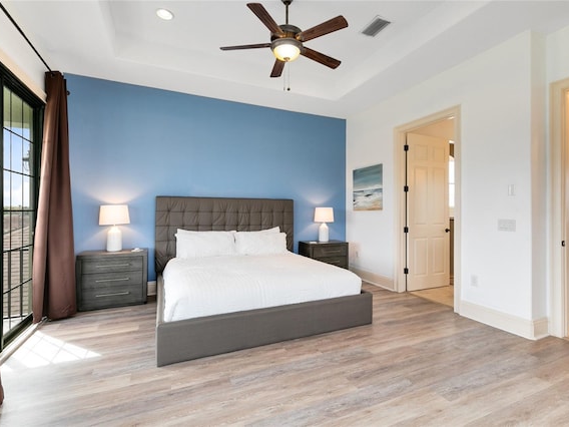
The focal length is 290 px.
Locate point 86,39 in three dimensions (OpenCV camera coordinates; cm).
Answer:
(-205, -180, 308)

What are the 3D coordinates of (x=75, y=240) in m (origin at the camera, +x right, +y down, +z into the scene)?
(-2.76, 0.35, 3.94)

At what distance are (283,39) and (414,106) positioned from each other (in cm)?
248

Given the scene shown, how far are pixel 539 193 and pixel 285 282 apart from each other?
2.68m

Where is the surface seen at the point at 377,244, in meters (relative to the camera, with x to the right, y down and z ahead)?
(1.57, 0.52, 4.88)

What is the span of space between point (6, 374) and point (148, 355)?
96 cm

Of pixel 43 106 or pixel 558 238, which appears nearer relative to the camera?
pixel 558 238

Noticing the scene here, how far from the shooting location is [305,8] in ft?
9.68

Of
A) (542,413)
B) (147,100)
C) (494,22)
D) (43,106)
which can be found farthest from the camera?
(147,100)

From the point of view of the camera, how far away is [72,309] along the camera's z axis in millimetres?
3399

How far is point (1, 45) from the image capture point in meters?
2.47

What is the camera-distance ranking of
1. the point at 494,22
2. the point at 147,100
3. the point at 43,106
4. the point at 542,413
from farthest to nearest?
the point at 147,100
the point at 43,106
the point at 494,22
the point at 542,413

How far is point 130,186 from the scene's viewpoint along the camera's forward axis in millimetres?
4208

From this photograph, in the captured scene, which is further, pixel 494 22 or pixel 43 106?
pixel 43 106

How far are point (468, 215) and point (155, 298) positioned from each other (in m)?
4.21

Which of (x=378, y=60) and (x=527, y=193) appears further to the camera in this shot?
(x=378, y=60)

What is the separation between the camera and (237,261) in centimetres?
366

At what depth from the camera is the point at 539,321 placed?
9.22 ft

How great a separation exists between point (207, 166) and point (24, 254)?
2425 mm

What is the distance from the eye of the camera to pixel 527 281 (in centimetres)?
282

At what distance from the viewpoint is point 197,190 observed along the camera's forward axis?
4.57 metres

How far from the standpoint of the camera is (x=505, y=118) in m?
3.02

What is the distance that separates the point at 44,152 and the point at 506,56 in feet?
16.4
